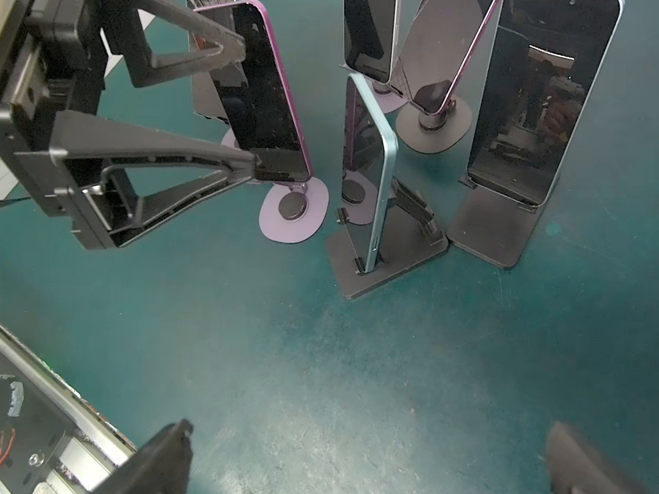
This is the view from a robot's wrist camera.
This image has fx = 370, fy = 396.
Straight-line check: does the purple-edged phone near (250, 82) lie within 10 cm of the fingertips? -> no
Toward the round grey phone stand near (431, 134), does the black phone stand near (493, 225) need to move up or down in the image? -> up
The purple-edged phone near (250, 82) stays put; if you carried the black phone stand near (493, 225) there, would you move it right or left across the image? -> left
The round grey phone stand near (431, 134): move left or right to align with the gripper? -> left
